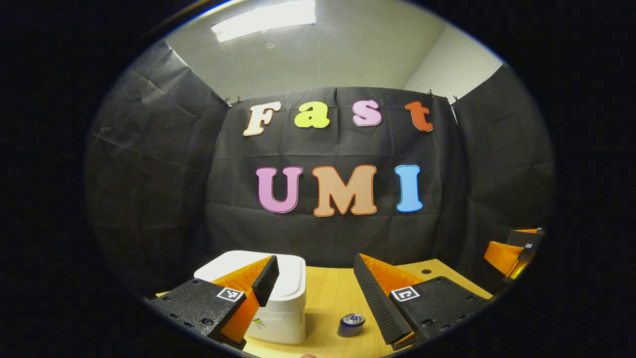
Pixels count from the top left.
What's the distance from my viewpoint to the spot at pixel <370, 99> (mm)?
Around 863 millimetres.
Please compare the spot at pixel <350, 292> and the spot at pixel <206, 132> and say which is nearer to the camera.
The spot at pixel <350, 292>.
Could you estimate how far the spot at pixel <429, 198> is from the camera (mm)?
Around 685 millimetres.
